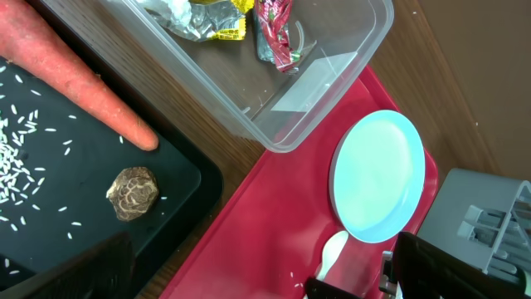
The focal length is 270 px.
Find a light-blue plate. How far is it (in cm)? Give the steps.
Pixel: (378, 163)
Edge pixels: (377, 111), (377, 242)
Apparent span = 242 - 111 = 131 px
True span ≈ 18.4 cm
Distance from the camera = focal length × true span / apparent span = 270 × 18.4 / 131 = 37.9 cm
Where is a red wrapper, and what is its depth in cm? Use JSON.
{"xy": [270, 17], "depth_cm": 28.0}
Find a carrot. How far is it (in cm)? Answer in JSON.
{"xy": [34, 48], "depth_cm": 17.8}
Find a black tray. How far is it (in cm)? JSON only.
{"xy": [187, 173], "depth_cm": 26.6}
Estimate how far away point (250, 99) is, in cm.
29.5
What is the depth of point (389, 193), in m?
0.409
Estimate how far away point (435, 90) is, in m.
0.453
